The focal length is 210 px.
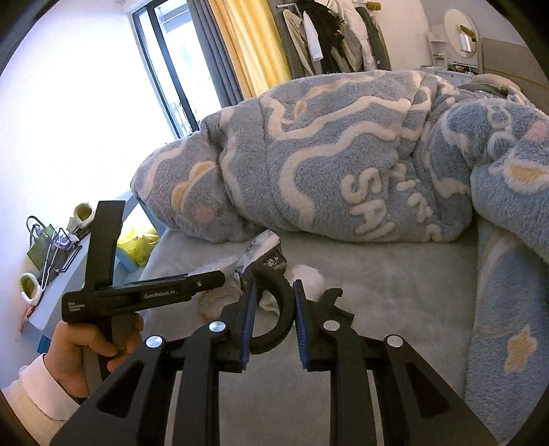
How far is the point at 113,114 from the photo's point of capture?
1084 mm

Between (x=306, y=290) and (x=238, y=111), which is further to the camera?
(x=238, y=111)

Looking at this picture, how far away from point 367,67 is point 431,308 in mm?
1907

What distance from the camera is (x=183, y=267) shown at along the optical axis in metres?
0.29

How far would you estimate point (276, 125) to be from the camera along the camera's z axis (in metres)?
0.26

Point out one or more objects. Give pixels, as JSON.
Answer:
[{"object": "black ring", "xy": [278, 315]}]

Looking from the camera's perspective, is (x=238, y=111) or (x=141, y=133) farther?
(x=141, y=133)

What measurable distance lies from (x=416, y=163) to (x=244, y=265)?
248 mm

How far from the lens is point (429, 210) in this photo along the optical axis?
0.20 m

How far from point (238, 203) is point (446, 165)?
0.831 feet

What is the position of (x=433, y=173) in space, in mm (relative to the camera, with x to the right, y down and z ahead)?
(188, -69, 189)

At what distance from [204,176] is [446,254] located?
317 mm

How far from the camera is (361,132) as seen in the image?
0.682 ft

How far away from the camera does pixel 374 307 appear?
176 millimetres

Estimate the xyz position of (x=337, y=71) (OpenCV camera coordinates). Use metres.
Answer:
(0.487, -1.231, 1.223)

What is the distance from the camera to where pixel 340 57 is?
1.16m

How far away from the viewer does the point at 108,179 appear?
1.08 metres

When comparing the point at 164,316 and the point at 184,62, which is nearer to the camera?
the point at 164,316
